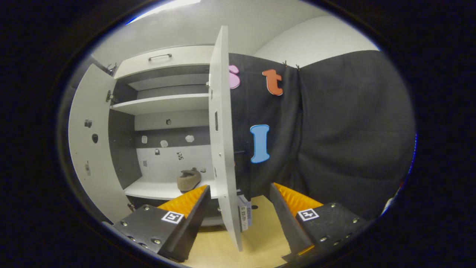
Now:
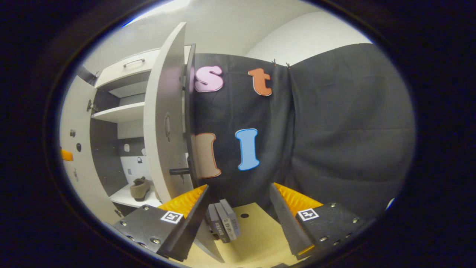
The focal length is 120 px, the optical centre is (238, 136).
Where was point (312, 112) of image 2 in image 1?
[319, 113]
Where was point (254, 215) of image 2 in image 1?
[263, 207]
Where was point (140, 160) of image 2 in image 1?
[157, 152]
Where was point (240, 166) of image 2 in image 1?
[252, 159]
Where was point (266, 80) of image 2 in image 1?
[278, 81]
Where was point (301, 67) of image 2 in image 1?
[310, 70]
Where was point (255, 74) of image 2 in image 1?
[268, 74]
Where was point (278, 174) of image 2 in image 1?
[285, 168]
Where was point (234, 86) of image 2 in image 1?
[249, 84]
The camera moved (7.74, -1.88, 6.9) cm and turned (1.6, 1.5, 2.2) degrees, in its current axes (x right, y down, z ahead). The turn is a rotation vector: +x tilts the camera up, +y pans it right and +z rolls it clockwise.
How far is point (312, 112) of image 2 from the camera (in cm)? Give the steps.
In image 1: (319, 113)
Lens distortion: too large to triangulate
Estimated depth: about 73.8 cm
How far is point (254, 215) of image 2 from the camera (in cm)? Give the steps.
In image 1: (263, 207)
Lens distortion: too large to triangulate
Estimated depth: about 70.1 cm
